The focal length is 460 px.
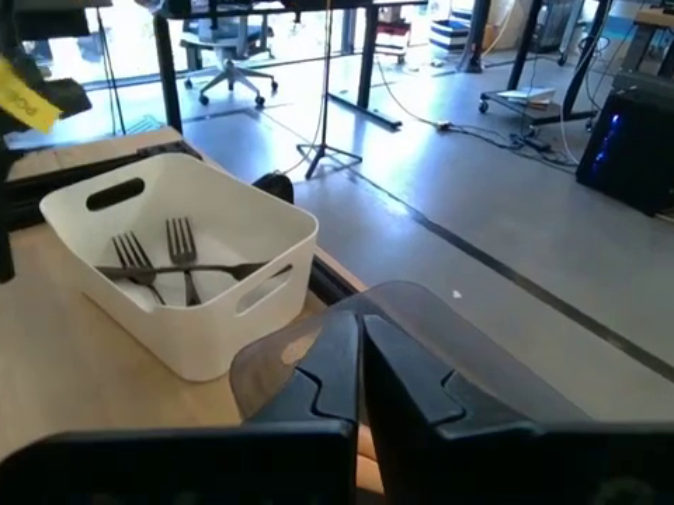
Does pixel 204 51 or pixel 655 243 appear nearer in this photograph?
pixel 655 243

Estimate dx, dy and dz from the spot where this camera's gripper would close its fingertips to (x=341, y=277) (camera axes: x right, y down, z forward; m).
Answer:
(-0.004, 0.002, 0.287)

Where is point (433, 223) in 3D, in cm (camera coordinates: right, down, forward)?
(43.5, -13.0, 208.9)

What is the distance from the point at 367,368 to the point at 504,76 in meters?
4.49

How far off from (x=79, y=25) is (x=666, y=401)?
1.75 metres

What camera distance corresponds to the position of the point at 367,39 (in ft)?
9.71

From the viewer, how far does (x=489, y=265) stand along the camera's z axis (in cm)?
186.1

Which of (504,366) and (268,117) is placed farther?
(268,117)

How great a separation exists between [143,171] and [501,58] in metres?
4.79

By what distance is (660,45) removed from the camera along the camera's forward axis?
2.43m

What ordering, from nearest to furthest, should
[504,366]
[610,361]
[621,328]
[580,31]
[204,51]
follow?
[504,366], [610,361], [621,328], [204,51], [580,31]

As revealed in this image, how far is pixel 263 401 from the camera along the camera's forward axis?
0.24m

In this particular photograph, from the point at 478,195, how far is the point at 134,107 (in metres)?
2.16

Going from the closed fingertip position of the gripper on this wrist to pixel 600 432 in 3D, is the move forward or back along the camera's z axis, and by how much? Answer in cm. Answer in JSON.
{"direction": "back", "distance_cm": 7.4}

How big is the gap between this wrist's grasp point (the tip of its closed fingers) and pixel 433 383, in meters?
0.04

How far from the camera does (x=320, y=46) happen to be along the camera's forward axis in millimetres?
3578

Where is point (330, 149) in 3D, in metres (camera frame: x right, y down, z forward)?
(-0.039, -0.597, 2.647)

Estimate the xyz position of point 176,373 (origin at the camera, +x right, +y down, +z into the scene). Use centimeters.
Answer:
(-11.6, 8.8, 32.6)

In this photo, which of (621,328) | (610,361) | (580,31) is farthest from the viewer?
(580,31)

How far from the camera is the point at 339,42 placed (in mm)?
3550

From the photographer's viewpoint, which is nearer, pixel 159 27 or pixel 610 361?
pixel 610 361

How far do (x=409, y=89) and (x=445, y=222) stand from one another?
76.48 inches

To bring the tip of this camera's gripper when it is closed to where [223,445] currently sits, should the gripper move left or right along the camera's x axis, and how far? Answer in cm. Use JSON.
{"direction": "left", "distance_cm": 1.6}

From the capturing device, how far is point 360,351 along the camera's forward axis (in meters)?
0.08

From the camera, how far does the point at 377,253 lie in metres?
1.88

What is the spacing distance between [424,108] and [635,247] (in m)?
1.77

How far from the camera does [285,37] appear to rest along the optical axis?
133.10 inches
